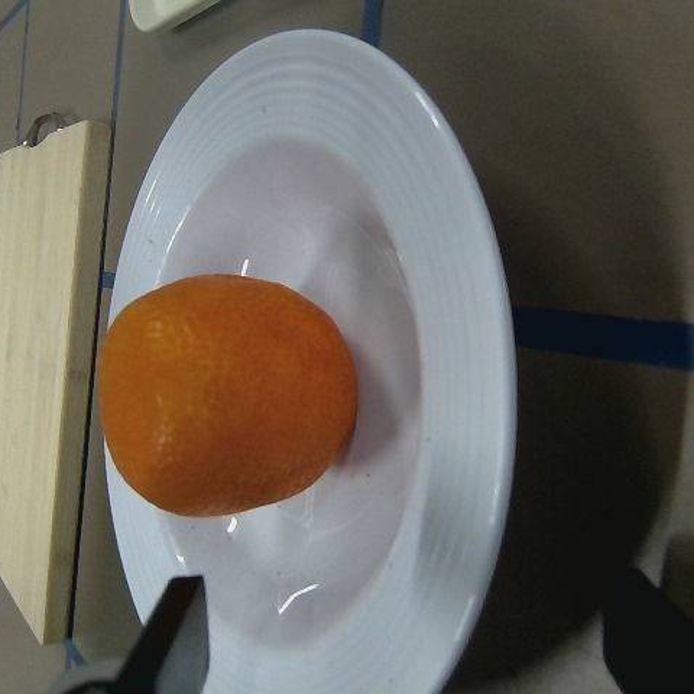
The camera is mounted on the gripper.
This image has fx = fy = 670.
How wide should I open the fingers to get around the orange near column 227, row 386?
~7.3 centimeters
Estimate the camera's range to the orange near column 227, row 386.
~17.1 centimeters
